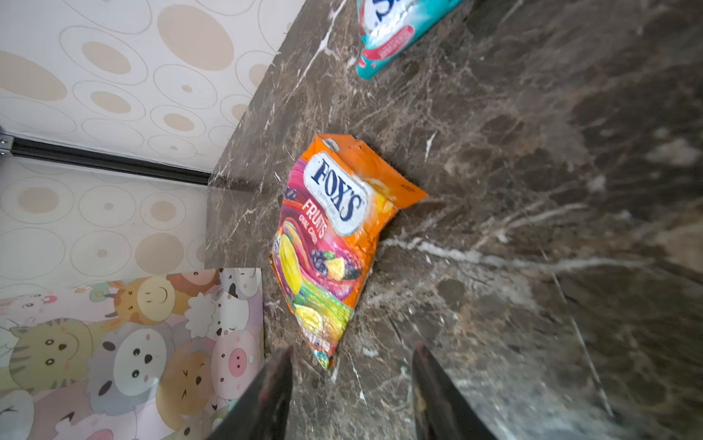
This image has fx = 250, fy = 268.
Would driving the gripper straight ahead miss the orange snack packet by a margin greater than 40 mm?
no

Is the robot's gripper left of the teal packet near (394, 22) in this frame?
yes

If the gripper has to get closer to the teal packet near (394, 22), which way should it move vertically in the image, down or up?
up

